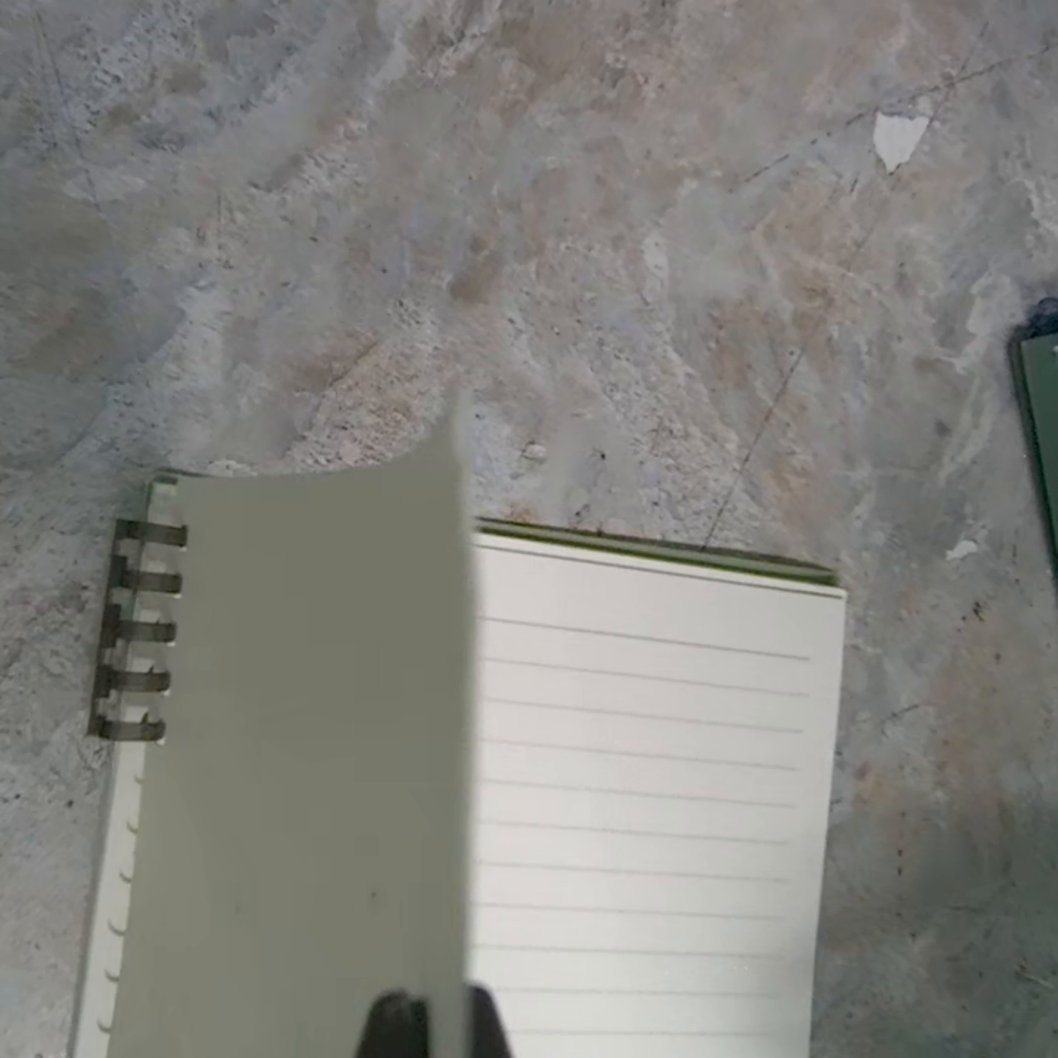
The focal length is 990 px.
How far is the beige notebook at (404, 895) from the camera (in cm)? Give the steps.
Real size ≈ 18.1 cm
Opposite edges: (100, 875), (815, 924)
Apparent size = √((815 − 100)² + (924 − 875)²) = 717 px
Distance from the camera = focal length × real size / apparent size = 990 × 18.1 / 717 = 25.0 cm
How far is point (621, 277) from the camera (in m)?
0.259
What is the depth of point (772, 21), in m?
0.277
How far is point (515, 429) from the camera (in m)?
0.249
